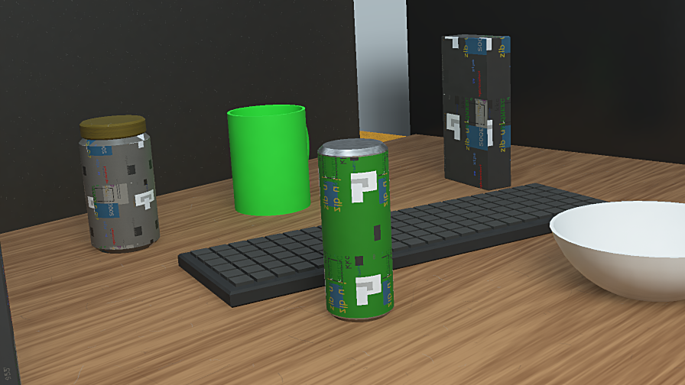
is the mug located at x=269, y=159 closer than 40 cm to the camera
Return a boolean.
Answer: False
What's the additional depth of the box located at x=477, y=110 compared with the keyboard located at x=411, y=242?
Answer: 23.7 cm
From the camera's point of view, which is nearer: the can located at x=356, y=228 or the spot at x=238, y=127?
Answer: The can located at x=356, y=228
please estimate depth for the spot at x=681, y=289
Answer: 64.3 cm
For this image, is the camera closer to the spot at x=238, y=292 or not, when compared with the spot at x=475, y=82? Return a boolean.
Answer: True
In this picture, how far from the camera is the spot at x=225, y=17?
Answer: 132.0 cm
